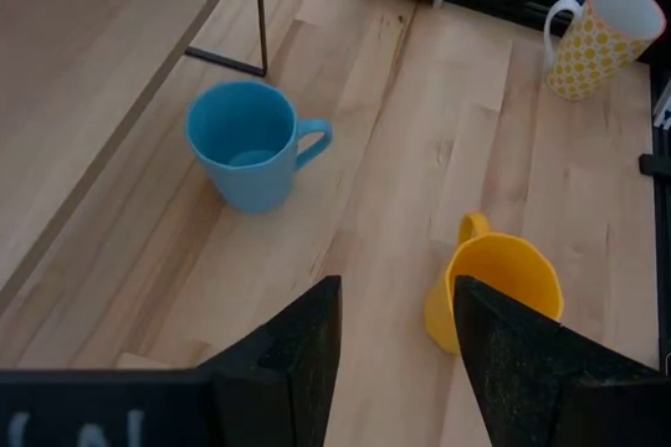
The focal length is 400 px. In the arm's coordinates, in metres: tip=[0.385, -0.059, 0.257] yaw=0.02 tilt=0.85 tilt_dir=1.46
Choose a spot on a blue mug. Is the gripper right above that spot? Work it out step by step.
Blue mug: pixel (246, 129)
Spot straight below the gripper: (335, 396)
Error right in the image: about -0.096 m
Error up in the image: about 0.225 m
Image right, in the arm's axes = (cos(yaw), sin(yaw)) = (cos(0.02), sin(0.02)) = (1.000, 0.020)
Image up, in the arm's axes = (-sin(yaw), cos(yaw)) = (-0.020, 1.000)
Move = error right * image right + error up * image up = -0.096 * (1.000, 0.020) + 0.225 * (-0.020, 1.000) = (-0.101, 0.223) m
Target = tip + move = (0.385, -0.059) + (-0.101, 0.223) = (0.284, 0.164) m
Distance to move = sqrt((-0.101)^2 + 0.223^2) = 0.245 m
Lined up (within 0.02 m)? 0.245 >= 0.02, so no
